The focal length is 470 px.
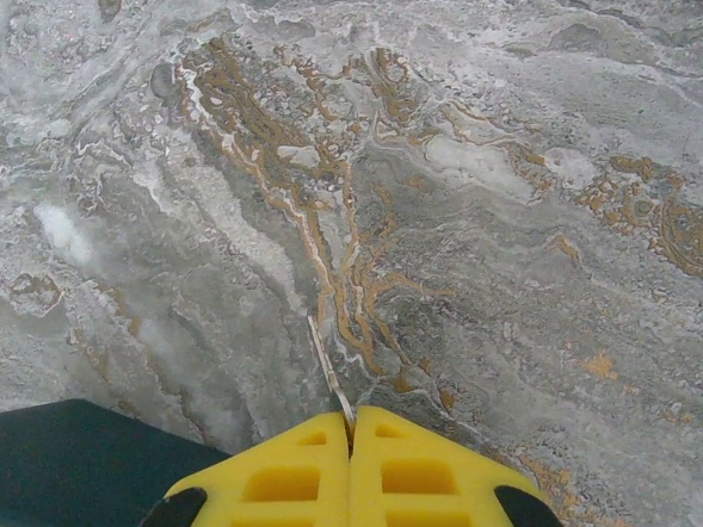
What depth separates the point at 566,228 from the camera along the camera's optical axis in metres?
0.154

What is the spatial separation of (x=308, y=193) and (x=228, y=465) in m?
0.112

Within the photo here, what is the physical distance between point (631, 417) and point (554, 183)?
0.255 ft

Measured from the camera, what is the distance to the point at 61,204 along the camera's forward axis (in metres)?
0.181

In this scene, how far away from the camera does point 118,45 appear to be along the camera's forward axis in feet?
0.618

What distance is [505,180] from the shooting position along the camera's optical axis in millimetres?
159

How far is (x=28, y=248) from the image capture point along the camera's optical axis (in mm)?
180

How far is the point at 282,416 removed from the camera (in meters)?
0.157

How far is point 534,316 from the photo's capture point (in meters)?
0.151

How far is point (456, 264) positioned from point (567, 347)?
44mm

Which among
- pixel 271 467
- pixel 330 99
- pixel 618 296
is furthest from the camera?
pixel 330 99

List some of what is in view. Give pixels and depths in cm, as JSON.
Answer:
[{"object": "marbled grey table", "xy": [498, 153], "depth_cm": 16.1}, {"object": "thin silver key", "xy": [326, 361], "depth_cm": 15.7}]

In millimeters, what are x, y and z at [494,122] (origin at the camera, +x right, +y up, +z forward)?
(50, 49, 163)

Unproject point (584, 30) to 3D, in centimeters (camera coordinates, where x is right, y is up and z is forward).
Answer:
(8.2, 8.2, 16.3)

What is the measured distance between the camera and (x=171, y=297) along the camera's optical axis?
0.554ft

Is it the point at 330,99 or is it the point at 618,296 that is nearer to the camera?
the point at 618,296

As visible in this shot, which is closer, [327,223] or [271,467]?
[271,467]

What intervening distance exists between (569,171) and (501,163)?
22 millimetres
